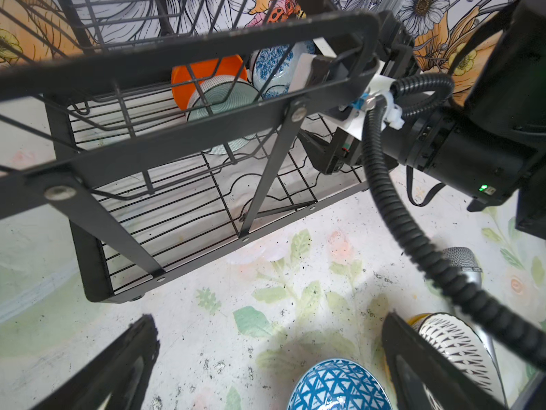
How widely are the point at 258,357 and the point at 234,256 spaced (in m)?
0.117

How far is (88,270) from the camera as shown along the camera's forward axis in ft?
0.739

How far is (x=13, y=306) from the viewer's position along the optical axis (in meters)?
0.249

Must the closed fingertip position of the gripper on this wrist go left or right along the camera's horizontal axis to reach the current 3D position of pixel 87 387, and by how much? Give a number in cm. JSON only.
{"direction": "left", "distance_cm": 4.7}

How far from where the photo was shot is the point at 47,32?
33.5 centimetres

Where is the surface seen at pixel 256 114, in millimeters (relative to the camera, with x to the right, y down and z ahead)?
(-7, -37, 101)

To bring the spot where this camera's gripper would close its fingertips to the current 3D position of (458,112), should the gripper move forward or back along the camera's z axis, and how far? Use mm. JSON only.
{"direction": "forward", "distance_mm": 78}

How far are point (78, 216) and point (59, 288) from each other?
0.249 m

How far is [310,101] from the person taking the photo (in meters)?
0.110

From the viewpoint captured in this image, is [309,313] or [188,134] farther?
[309,313]

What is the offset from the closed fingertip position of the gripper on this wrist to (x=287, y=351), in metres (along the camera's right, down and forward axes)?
(0.019, 0.121, 0.195)

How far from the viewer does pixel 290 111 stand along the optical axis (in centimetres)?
10.6

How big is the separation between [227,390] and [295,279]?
5.57 inches

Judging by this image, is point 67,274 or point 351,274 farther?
point 351,274

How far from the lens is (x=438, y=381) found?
69mm

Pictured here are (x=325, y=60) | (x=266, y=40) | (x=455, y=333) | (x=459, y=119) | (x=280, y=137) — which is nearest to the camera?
(x=266, y=40)

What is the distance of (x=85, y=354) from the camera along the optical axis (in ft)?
0.815

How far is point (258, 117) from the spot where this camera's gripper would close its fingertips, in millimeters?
85

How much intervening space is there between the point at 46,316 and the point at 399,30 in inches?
17.61

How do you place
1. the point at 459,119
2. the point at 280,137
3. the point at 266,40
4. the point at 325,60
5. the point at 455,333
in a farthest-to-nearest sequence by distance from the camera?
the point at 455,333, the point at 459,119, the point at 325,60, the point at 280,137, the point at 266,40

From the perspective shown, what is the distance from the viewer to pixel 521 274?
40.7cm

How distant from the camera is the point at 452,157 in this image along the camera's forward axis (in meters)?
0.182

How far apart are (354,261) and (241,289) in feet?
0.568

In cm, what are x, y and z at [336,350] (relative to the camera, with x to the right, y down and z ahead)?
(8.2, 17.4, 30.3)

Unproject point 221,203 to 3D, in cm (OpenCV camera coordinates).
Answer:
(-7.6, -0.2, 33.6)

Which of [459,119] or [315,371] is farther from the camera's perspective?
[315,371]

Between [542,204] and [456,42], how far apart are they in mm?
597
